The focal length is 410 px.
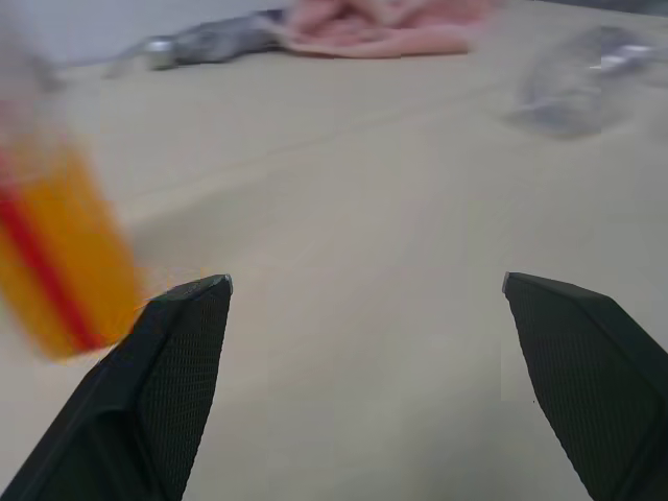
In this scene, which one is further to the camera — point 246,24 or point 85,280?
point 246,24

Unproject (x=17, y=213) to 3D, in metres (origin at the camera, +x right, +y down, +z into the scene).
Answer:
(-0.106, -0.013, 0.137)

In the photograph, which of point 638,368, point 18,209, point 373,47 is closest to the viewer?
point 638,368

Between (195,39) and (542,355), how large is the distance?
1.850ft

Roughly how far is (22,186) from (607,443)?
169 millimetres

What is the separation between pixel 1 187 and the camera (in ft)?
0.426

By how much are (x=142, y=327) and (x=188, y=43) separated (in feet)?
1.790

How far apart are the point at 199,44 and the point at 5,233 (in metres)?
0.460

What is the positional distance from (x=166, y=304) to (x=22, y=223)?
101 mm

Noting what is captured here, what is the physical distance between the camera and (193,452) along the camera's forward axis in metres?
0.076

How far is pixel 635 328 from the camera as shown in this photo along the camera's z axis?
0.068 metres

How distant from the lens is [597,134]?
320 mm

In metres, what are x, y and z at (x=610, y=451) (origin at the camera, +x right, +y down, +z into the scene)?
(0.044, 0.032, 0.065)

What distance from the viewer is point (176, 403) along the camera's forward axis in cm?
6.8

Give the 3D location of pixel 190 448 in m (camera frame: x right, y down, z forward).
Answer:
(-0.026, 0.036, 0.074)

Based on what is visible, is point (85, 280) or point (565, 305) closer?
point (565, 305)

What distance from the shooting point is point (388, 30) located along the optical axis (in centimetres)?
52.7

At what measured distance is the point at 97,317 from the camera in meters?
0.176

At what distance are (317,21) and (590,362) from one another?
22.98 inches

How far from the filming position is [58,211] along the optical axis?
14.3 centimetres

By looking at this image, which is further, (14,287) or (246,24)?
(246,24)

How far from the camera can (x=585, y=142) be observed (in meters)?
0.313

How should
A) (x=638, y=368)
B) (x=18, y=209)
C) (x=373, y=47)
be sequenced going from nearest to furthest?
(x=638, y=368) < (x=18, y=209) < (x=373, y=47)
